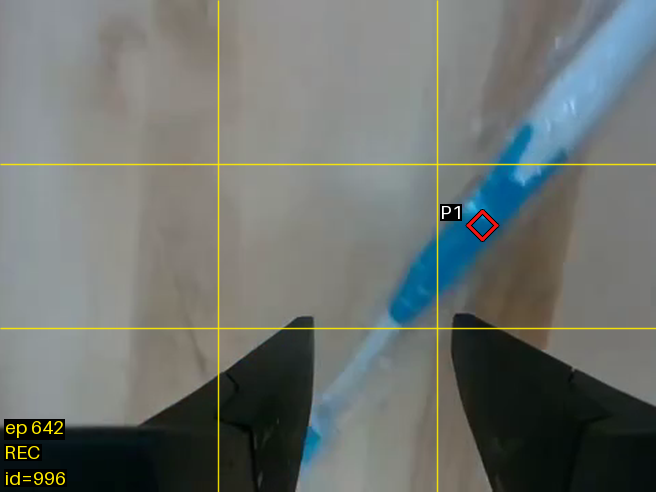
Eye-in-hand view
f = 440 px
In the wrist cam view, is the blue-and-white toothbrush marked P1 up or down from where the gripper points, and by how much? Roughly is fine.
2 cm up
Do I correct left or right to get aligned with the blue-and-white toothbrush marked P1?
right
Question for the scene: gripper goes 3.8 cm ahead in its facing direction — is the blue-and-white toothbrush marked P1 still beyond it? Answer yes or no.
no
